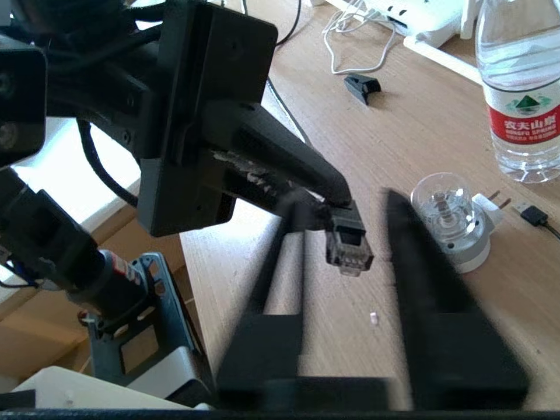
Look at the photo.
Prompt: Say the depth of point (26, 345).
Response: approximately 163.6 centimeters

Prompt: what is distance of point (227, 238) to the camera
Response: approximately 50.2 centimeters

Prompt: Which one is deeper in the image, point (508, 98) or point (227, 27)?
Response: point (508, 98)

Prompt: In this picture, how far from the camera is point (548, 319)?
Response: approximately 26.8 centimeters

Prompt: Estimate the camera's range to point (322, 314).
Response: approximately 36.8 centimeters

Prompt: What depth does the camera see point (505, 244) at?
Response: approximately 31.4 centimeters

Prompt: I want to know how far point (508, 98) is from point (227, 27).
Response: approximately 22.5 centimeters

